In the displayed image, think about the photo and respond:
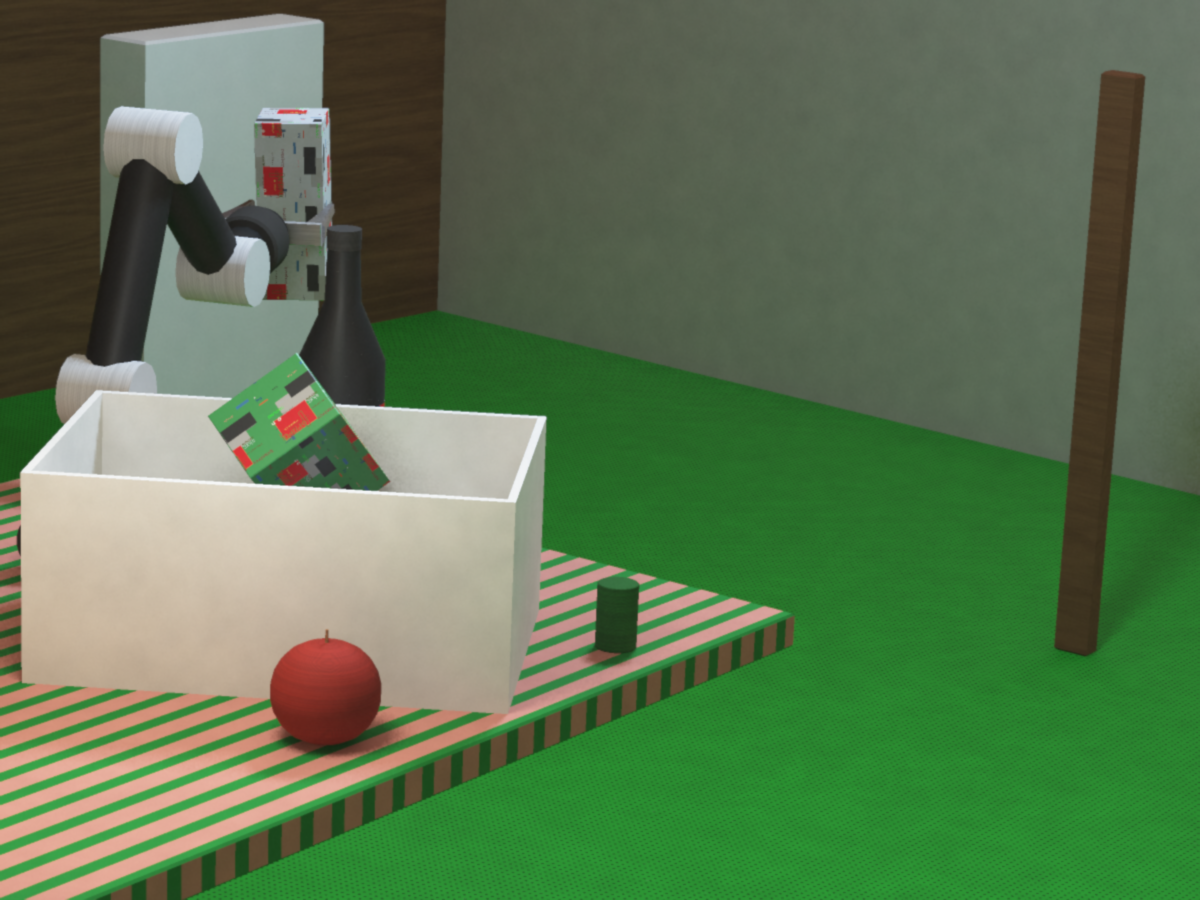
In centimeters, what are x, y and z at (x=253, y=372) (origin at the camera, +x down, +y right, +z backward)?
(-10.7, -47.6, -448.0)

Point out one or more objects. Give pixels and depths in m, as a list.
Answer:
- cylinder [616,614]: 2.652 m

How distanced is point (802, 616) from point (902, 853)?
93.4 cm

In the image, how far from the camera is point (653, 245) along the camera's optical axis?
21.004 feet

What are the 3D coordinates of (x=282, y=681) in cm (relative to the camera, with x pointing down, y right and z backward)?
(17.1, -23.4, -240.1)

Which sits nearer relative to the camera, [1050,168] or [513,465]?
[513,465]

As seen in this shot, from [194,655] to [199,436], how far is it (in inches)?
10.96

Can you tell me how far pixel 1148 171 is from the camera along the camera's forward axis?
5.632 metres

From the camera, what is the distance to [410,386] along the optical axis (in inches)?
243.68

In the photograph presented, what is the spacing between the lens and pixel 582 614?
2.756 meters

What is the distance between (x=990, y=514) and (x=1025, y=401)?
0.440m

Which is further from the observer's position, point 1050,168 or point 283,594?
point 1050,168

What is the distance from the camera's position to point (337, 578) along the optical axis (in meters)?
2.492

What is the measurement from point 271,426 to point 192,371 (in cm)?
185.4

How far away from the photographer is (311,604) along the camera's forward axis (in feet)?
8.199

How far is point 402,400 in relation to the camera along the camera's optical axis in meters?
6.084

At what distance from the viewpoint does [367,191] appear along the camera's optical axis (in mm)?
6593

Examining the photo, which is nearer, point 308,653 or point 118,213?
point 308,653
